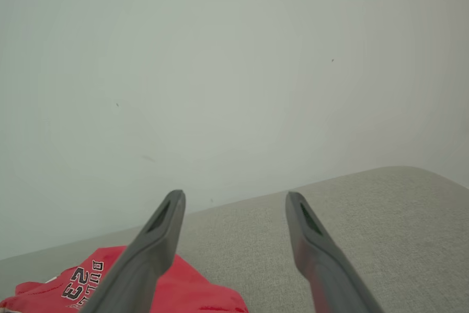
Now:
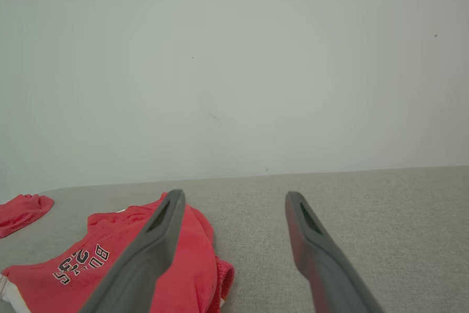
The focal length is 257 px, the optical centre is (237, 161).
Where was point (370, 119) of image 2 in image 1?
[296, 139]
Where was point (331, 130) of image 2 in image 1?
[264, 154]
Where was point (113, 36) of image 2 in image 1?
[30, 92]
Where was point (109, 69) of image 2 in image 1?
[30, 125]
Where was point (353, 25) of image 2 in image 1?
[264, 59]
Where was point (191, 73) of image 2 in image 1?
[119, 119]
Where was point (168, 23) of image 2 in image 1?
[88, 74]
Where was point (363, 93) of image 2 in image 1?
[284, 117]
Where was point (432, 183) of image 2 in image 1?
[349, 191]
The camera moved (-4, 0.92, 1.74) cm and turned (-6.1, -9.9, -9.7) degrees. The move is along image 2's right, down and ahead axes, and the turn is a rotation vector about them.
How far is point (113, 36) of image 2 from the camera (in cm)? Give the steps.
Same point in image 1: (30, 92)
Lens distortion: too large to triangulate
Depth by eye ≈ 69.8 cm
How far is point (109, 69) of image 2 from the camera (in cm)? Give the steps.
Same point in image 1: (30, 125)
Lens distortion: small
With the camera's turn undone = (30, 125) rotated by (6.1, 9.9, 9.7) degrees = (101, 74)
Disparity in x = 101 - 109 = -8 px, too small to triangulate
Depth by eye ≈ 73.9 cm
